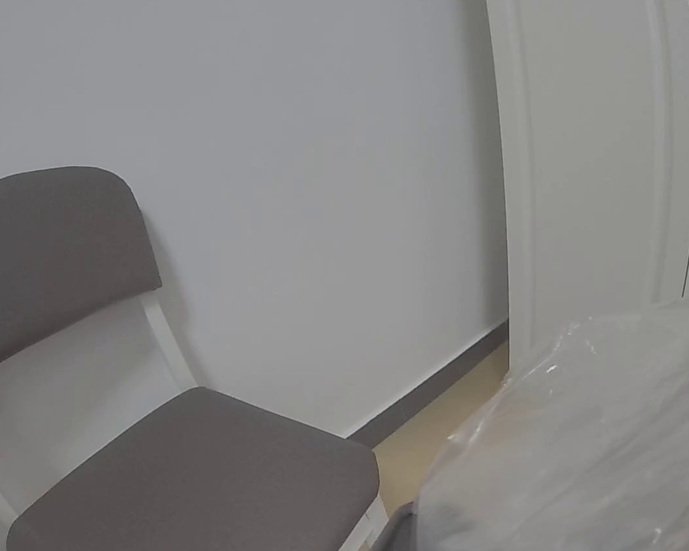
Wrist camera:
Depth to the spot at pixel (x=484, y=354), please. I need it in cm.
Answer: 109.6 cm
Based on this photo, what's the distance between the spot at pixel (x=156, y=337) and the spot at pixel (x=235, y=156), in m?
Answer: 0.322 m
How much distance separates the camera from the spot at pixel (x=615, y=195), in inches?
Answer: 19.2 in
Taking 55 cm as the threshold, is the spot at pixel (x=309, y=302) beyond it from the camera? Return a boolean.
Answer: True
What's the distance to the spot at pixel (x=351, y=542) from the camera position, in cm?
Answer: 26.4 cm
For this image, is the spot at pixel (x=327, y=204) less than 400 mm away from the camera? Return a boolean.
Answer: False
